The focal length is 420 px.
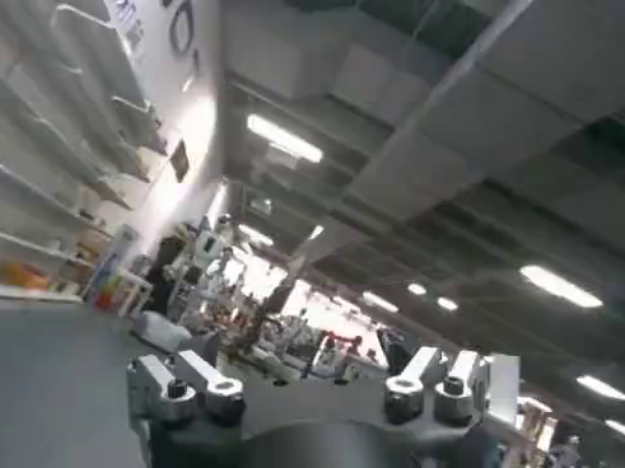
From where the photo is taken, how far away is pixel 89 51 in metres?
2.598

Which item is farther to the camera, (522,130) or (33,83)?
(522,130)

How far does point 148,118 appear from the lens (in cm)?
334.9

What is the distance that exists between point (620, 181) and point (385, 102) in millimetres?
2567

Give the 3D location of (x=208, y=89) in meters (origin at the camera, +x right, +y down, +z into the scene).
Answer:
(-1.420, -1.953, 5.657)

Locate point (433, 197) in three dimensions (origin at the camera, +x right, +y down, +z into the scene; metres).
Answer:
(1.559, -0.467, 5.598)

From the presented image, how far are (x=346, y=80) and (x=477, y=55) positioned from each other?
7.097 feet

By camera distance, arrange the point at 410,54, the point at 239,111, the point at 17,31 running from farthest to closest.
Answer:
1. the point at 239,111
2. the point at 410,54
3. the point at 17,31

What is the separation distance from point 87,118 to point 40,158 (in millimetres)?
441

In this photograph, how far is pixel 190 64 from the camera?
4.598 meters

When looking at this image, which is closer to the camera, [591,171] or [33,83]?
[33,83]

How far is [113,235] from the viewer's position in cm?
425.5

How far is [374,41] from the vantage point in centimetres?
445.2

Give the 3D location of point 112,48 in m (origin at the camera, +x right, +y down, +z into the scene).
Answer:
(-1.200, -1.110, 2.458)

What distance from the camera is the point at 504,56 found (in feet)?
9.987

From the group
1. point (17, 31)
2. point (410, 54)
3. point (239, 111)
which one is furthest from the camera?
point (239, 111)

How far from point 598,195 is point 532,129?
68.43 inches

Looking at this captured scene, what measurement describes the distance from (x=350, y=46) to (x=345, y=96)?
2.711 ft

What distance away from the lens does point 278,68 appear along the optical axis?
17.939 ft

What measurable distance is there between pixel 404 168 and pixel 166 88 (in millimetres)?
2921

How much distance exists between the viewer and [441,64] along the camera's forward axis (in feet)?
14.147

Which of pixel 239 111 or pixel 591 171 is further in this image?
pixel 239 111

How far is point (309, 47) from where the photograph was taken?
4.910 metres
